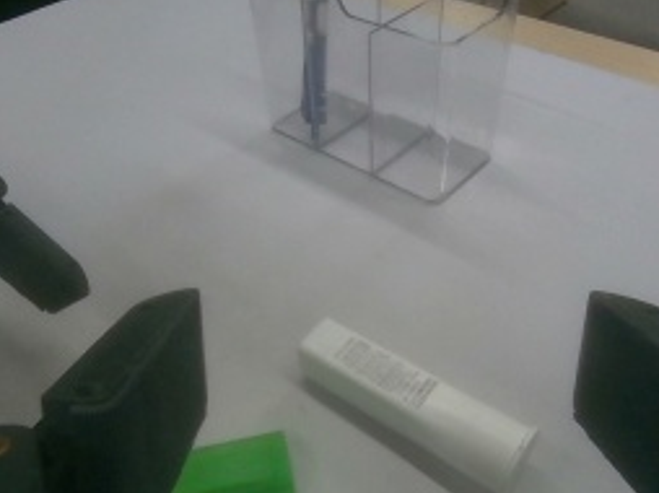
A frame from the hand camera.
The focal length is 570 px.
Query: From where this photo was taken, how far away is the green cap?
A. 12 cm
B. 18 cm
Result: B
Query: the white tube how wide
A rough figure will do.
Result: 2 cm
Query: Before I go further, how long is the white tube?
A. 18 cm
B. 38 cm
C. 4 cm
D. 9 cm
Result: D
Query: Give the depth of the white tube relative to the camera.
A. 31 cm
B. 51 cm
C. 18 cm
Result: C
